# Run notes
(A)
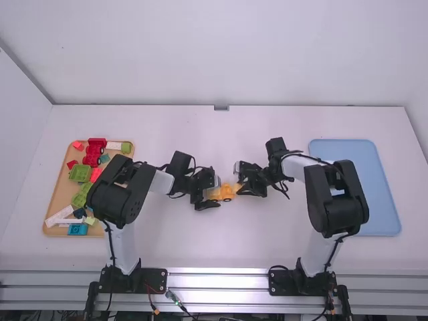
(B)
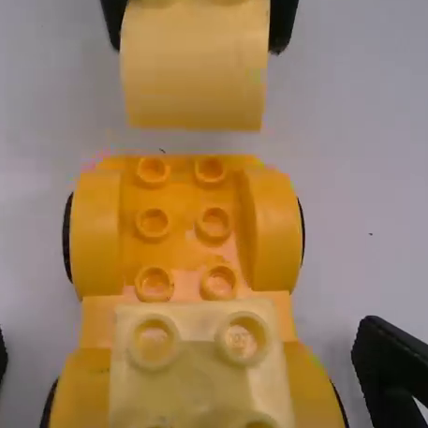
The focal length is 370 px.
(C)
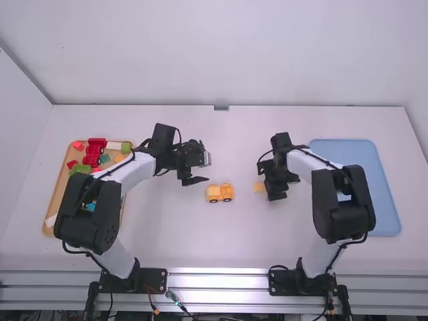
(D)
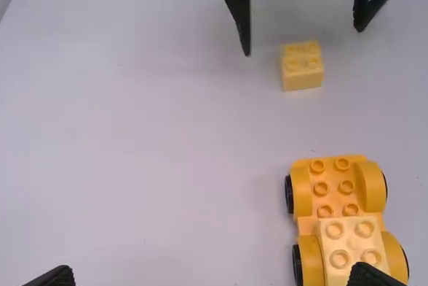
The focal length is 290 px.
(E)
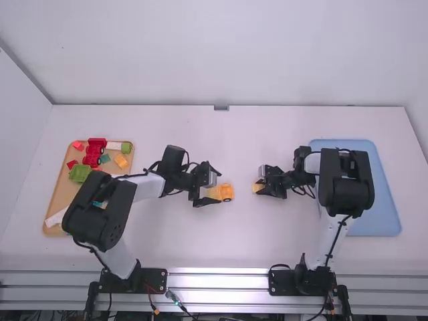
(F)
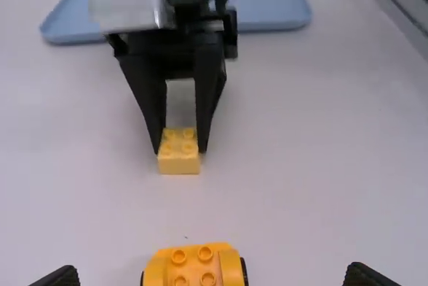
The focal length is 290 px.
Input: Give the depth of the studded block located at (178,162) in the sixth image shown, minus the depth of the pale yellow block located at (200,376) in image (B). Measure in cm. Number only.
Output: 16.7
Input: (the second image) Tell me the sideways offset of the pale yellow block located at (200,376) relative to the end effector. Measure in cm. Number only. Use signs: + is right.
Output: 0.3
